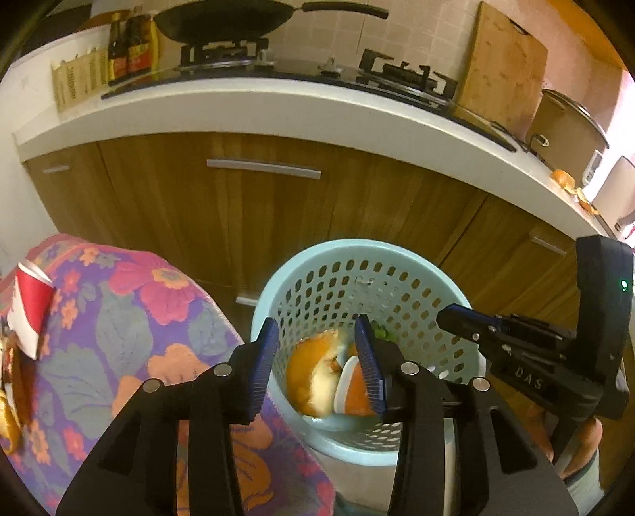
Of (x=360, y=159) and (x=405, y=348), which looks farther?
(x=405, y=348)

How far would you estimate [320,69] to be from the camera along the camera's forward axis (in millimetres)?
274

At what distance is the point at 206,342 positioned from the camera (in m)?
0.151

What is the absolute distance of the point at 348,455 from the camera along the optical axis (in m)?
0.152

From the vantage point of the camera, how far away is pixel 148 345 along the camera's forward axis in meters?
0.133

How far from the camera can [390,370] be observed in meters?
0.077

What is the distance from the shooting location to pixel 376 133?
0.714 feet

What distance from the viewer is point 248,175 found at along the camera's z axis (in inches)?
11.46

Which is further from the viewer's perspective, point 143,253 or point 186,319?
point 143,253

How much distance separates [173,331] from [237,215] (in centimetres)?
23.3

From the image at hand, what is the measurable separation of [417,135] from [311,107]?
0.111 metres

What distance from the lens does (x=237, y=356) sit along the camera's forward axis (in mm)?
86

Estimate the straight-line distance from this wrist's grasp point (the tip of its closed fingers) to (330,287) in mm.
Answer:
229

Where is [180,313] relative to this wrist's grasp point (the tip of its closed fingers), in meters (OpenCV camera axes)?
(-0.102, 0.003, 0.028)

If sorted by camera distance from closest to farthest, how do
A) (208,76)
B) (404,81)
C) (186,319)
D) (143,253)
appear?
(186,319)
(143,253)
(208,76)
(404,81)

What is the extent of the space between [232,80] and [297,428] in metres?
0.371

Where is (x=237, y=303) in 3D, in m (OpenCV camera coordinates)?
(-0.180, 0.091, 0.526)

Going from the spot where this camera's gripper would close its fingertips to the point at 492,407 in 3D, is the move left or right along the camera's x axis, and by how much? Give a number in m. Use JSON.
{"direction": "right", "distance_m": 0.056}

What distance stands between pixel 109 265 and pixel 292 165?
0.749ft

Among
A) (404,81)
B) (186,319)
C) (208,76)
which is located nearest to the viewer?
(186,319)

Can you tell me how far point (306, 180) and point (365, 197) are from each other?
79 millimetres

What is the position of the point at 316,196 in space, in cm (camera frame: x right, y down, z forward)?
(-0.2, -8.6, 31.0)

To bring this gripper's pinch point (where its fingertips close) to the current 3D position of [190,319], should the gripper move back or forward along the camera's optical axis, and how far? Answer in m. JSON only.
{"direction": "forward", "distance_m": 0.028}

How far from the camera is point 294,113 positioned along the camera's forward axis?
0.688ft

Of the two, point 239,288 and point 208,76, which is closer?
point 208,76

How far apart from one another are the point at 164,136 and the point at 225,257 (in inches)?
9.47

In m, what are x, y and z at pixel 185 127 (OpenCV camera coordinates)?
(-0.154, -0.157, 0.221)
